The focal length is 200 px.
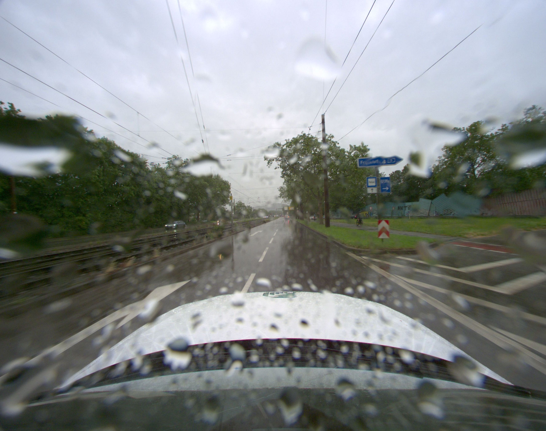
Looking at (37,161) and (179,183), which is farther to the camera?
(179,183)

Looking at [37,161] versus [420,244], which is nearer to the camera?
[420,244]

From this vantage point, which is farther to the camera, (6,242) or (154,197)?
(154,197)

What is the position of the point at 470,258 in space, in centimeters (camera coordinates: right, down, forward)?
(640, 143, 676)

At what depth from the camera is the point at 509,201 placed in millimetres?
34805

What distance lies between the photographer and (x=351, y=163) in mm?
11970

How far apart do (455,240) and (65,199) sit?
133 ft

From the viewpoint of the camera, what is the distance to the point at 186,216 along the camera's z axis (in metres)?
55.6

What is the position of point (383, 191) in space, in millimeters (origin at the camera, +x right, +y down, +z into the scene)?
(6094, -1287, 11715)

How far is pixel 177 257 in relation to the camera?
7986 millimetres

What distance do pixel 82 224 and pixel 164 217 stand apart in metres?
19.0

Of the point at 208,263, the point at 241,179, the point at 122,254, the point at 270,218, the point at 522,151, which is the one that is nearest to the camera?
the point at 208,263

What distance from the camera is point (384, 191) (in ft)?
38.4

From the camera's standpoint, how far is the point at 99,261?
25.9ft

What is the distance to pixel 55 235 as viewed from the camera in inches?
921

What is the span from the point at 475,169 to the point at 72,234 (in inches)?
2579

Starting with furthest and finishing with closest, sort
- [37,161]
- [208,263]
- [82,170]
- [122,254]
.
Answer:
1. [82,170]
2. [37,161]
3. [122,254]
4. [208,263]

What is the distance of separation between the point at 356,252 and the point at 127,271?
805cm

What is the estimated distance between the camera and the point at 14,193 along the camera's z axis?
20.5m

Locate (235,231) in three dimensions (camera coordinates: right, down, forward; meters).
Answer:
(-3.78, 1.56, 18.72)

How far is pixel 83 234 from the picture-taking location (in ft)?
87.5

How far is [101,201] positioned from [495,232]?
44.1 metres

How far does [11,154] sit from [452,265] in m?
41.2
